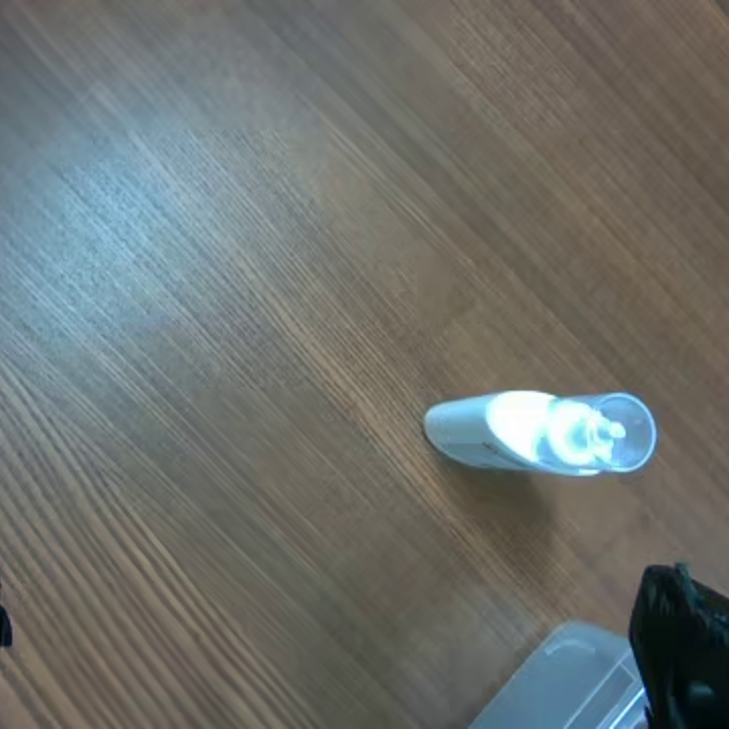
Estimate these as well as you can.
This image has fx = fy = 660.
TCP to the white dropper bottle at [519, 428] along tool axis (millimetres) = 171
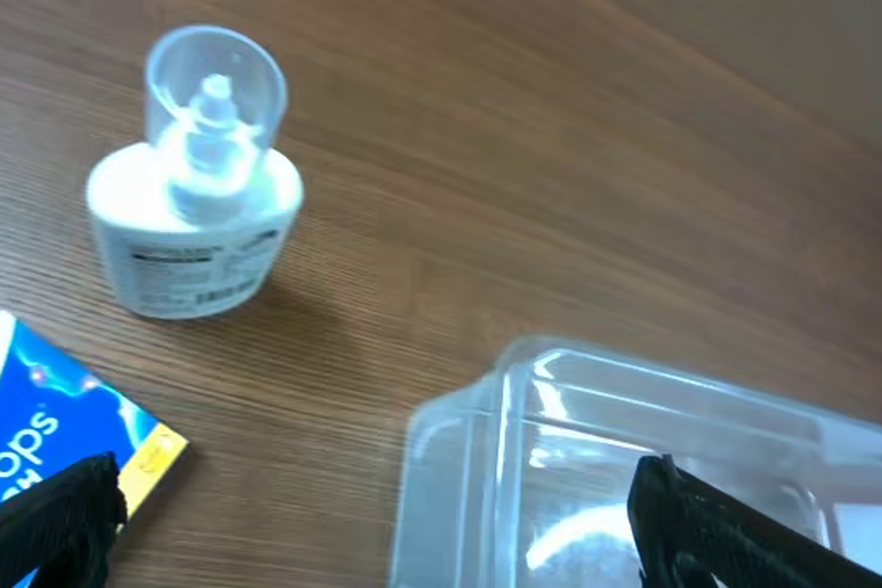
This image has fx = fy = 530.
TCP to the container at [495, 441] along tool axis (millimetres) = 55
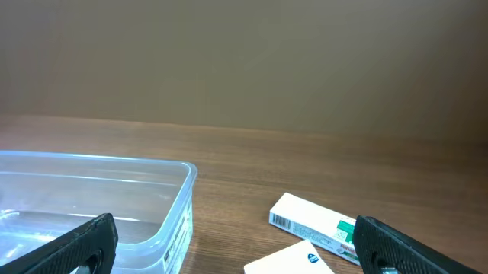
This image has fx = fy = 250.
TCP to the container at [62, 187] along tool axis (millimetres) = 197
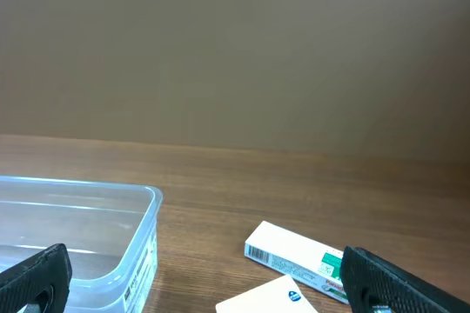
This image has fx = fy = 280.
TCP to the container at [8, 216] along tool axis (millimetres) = 197
